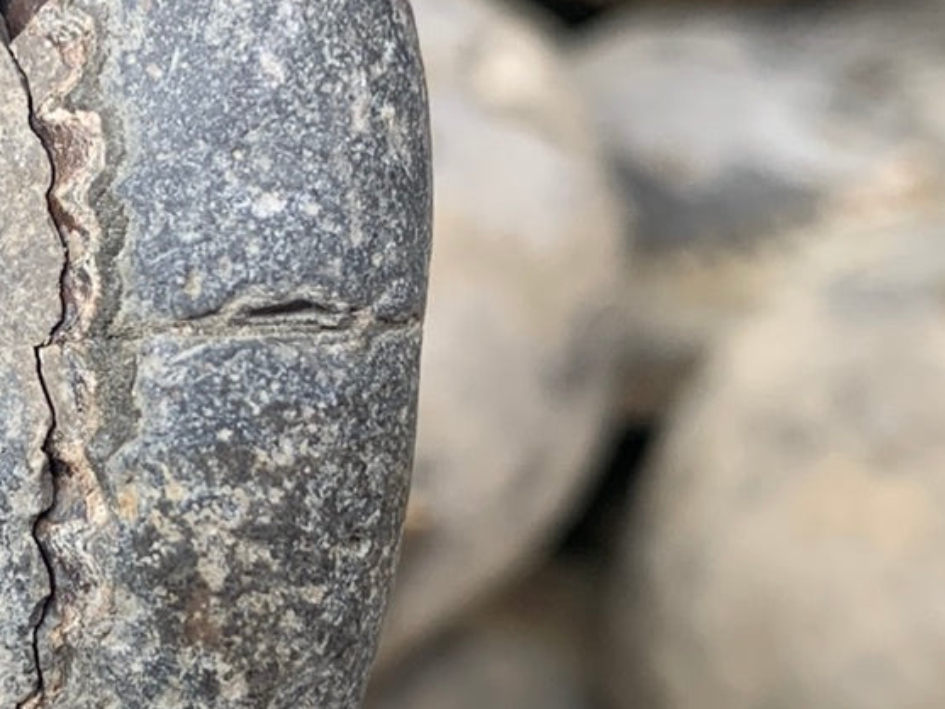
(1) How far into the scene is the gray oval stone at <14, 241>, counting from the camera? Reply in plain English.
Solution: The gray oval stone at <14, 241> has a depth from the camera of 0.123 metres.
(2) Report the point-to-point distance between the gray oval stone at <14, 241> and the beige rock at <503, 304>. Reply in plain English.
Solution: The gray oval stone at <14, 241> and the beige rock at <503, 304> sit about 0.101 metres from each other.
